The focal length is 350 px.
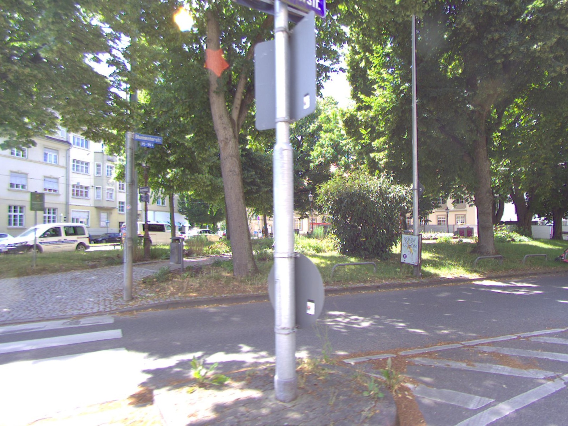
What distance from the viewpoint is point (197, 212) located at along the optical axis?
194 feet

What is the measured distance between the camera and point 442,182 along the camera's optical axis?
1679 cm

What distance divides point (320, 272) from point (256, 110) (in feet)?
23.3

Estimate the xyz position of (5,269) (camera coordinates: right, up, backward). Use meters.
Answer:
(-7.26, -1.42, -9.35)

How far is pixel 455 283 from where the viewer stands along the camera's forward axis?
964cm

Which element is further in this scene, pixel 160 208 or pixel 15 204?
pixel 160 208

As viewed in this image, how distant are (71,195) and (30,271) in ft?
136

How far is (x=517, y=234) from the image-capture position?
21.8m

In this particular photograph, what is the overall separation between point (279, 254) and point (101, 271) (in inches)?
328

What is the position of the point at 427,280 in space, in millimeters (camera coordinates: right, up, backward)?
(4119, -1874, -9912)

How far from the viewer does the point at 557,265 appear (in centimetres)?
1363

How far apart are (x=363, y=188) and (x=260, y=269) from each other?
225 inches

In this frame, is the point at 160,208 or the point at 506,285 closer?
the point at 506,285

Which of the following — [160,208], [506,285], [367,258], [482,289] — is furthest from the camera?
[160,208]

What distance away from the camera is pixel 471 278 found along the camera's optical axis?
10.6 m

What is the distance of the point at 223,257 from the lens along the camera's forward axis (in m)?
11.5

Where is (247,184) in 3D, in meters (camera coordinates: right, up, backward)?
(-2.66, 1.99, -25.55)

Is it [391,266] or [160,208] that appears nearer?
[391,266]

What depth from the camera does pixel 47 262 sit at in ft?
33.2

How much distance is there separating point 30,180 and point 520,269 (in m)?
46.9

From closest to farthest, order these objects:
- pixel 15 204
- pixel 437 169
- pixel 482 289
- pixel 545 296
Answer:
pixel 545 296 → pixel 482 289 → pixel 437 169 → pixel 15 204

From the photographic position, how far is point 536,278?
10.5 metres

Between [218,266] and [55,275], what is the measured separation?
395 cm
